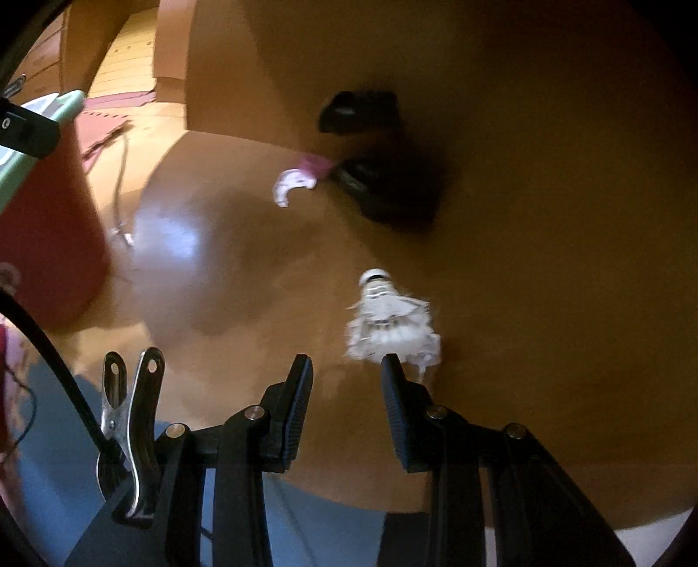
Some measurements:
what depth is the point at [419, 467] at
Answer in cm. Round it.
About 6 centimetres.
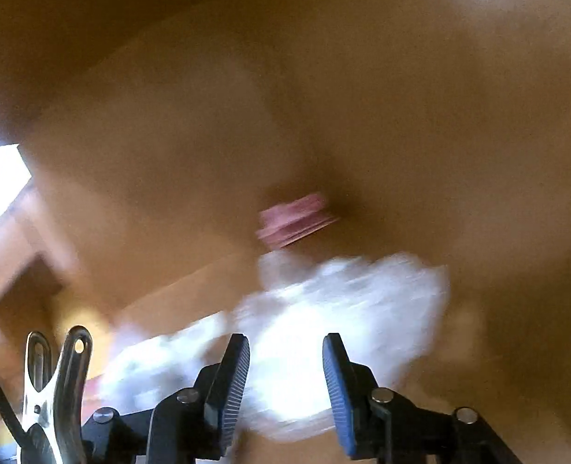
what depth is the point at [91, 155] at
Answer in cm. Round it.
About 30 centimetres.
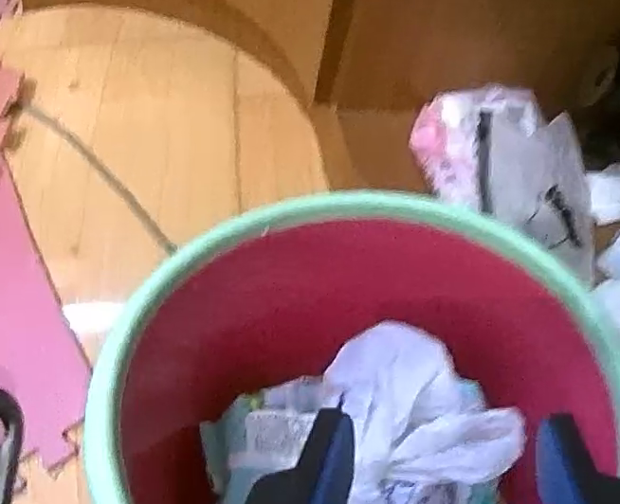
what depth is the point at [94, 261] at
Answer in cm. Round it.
About 54 centimetres.
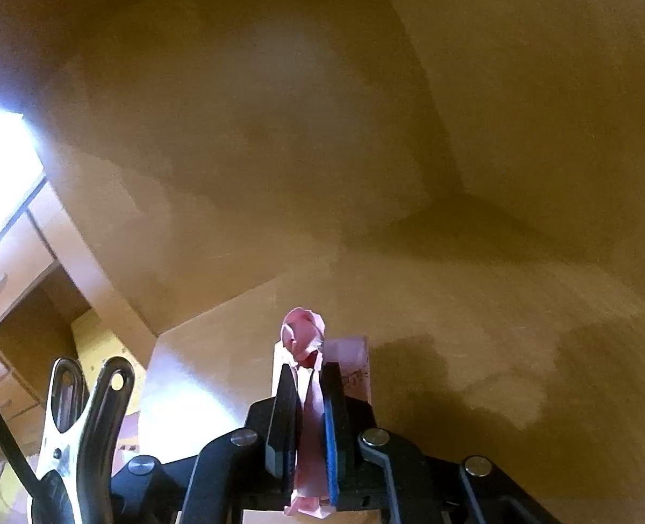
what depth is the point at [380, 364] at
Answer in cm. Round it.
About 18 centimetres.
